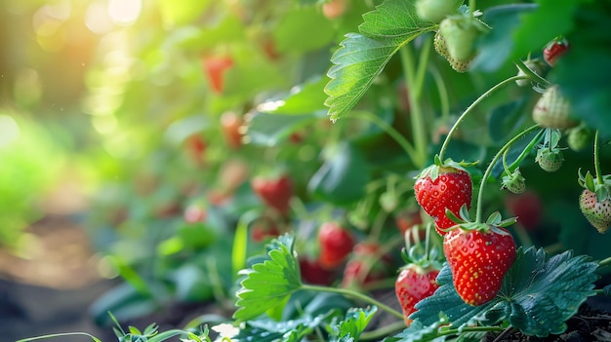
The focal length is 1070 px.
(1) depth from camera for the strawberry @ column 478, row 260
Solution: 46.1 centimetres
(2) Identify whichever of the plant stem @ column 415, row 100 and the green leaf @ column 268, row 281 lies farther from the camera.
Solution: the plant stem
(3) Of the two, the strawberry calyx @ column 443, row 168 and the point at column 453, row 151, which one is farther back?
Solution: the point at column 453, row 151
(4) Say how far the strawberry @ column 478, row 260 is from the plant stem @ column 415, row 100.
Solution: 22.2 centimetres
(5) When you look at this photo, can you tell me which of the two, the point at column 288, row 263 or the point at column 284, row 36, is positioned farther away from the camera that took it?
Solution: the point at column 284, row 36
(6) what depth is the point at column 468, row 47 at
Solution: 43.2 centimetres
